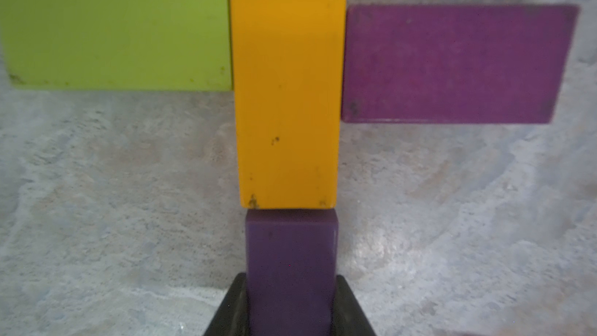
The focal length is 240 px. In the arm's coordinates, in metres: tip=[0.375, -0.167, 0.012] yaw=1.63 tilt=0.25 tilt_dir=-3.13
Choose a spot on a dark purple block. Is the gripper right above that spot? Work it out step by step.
Dark purple block: pixel (291, 249)
Going straight down, the gripper lands at: (294, 284)
Offset right in the image ≈ -0.002 m
Offset up in the image ≈ 0.025 m
Image right, in the arm's axes = (cos(yaw), sin(yaw)) = (cos(1.63), sin(1.63)) = (-0.059, 0.998)
Image up, in the arm's axes = (-sin(yaw), cos(yaw)) = (-0.998, -0.059)
Move = offset right * image right + offset up * image up = -0.002 * (-0.059, 0.998) + 0.025 * (-0.998, -0.059) = (-0.025, -0.003) m
New position = tip + move = (0.375, -0.167) + (-0.025, -0.003) = (0.350, -0.170) m
Length of the move = sqrt((-0.025)^2 + (-0.003)^2) = 0.025 m
Lined up (within 0.02 m)? 0.025 >= 0.02, so no
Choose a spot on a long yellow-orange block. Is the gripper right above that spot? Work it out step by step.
Long yellow-orange block: pixel (287, 67)
Going straight down, the gripper lands at: (294, 284)
Offset right in the image ≈ -0.002 m
Offset up in the image ≈ 0.075 m
Image right, in the arm's axes = (cos(yaw), sin(yaw)) = (cos(1.63), sin(1.63)) = (-0.059, 0.998)
Image up, in the arm's axes = (-sin(yaw), cos(yaw)) = (-0.998, -0.059)
Move = offset right * image right + offset up * image up = -0.002 * (-0.059, 0.998) + 0.075 * (-0.998, -0.059) = (-0.075, -0.006) m
New position = tip + move = (0.375, -0.167) + (-0.075, -0.006) = (0.300, -0.173) m
Length of the move = sqrt((-0.075)^2 + (-0.006)^2) = 0.075 m
Lined up (within 0.02 m)? 0.075 >= 0.02, so no
